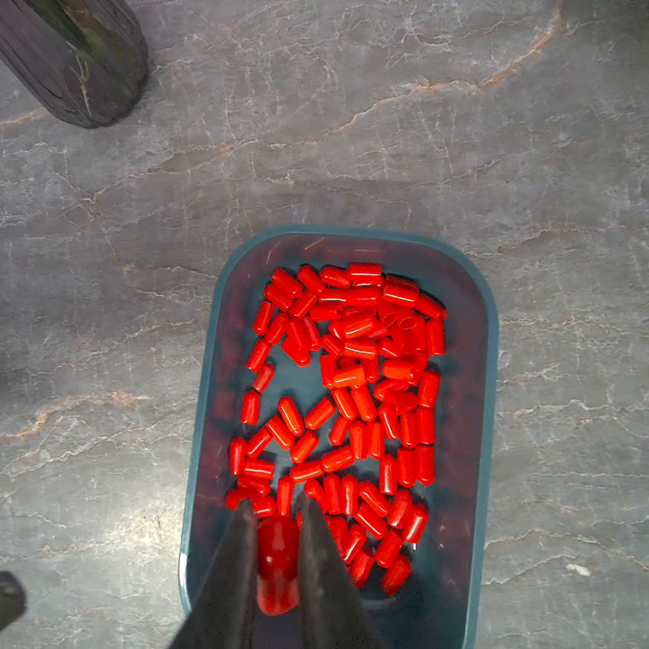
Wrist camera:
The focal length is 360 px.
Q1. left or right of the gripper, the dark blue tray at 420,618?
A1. Should be right.

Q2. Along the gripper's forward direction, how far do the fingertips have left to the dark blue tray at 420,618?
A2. Looks like 2.6 inches.

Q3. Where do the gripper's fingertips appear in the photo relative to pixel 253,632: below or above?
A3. In the photo, the gripper's fingertips are above pixel 253,632.

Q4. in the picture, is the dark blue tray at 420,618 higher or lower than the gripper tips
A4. In the picture, the dark blue tray at 420,618 appears lower than the gripper tips.

